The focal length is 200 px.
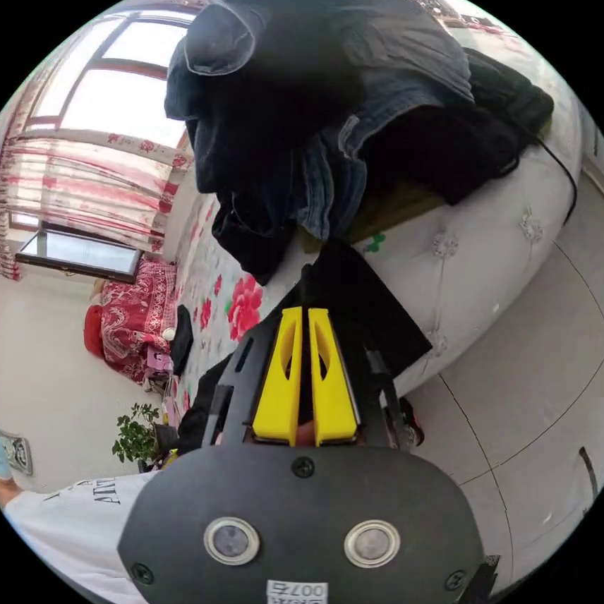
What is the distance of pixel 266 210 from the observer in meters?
0.34

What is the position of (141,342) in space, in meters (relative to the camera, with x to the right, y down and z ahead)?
(-1.442, 0.341, 1.404)

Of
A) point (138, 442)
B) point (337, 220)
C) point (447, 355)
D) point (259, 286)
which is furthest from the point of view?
point (138, 442)

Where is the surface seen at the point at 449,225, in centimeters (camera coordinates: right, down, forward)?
(22.4, -12.0, 24.3)

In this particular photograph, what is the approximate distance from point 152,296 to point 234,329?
1.72m

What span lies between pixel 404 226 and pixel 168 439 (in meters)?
1.77

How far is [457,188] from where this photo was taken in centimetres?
21.2

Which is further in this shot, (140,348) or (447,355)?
(140,348)

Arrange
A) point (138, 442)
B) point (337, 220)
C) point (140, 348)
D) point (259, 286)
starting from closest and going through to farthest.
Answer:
1. point (337, 220)
2. point (259, 286)
3. point (138, 442)
4. point (140, 348)

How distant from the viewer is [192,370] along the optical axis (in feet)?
3.27

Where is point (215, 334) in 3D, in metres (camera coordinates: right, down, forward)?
(-0.377, 0.140, 0.805)

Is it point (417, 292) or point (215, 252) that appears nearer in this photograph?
point (417, 292)

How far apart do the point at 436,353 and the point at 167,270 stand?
258.8 centimetres

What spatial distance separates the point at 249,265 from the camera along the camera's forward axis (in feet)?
1.74

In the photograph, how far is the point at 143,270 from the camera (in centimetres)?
186.5

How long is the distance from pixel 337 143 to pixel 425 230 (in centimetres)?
18.5

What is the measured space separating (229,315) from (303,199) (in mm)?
538

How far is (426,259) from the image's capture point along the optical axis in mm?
267

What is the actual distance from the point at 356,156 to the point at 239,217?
0.24m

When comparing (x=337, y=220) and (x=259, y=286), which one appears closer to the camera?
(x=337, y=220)

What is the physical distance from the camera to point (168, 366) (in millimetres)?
1515

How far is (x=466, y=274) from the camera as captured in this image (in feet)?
0.73

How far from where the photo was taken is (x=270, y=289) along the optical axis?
1.799ft
